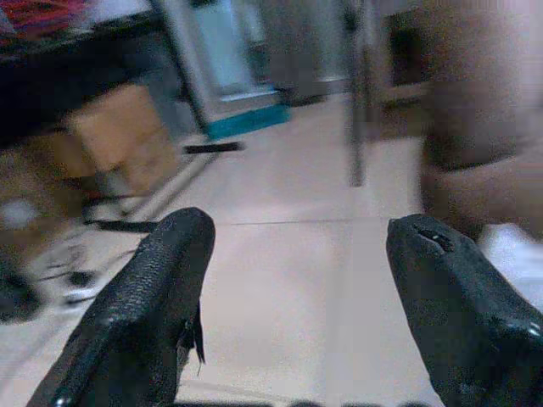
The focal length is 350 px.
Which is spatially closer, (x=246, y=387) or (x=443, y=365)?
(x=443, y=365)

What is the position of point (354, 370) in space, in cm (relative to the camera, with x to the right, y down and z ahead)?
(15.6, 33.6, 69.1)

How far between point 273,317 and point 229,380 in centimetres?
17.3

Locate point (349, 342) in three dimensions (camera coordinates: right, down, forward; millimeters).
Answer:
(159, 298, 743)

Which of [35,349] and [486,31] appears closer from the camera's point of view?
[486,31]

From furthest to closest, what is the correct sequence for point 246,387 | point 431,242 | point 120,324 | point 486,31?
point 246,387 > point 486,31 > point 431,242 > point 120,324

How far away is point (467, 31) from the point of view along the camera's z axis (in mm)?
459

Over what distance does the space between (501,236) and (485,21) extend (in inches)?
11.25

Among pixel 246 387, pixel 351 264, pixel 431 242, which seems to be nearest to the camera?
pixel 431 242

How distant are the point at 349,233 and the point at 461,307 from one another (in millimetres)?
966

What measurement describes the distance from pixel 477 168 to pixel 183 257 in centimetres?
57.0

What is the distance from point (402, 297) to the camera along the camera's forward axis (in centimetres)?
9.3

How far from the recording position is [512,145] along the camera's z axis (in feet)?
1.698

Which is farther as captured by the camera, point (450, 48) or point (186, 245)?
point (450, 48)

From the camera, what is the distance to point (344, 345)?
0.741 meters

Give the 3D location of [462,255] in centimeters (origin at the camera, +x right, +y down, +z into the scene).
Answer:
(3.8, 1.1, 7.0)

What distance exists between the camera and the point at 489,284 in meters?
0.063

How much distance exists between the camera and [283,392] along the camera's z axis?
2.271ft

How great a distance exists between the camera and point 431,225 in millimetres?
84

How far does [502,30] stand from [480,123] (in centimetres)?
12.2

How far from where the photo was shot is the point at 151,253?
71mm

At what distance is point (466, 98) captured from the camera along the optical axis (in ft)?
1.577
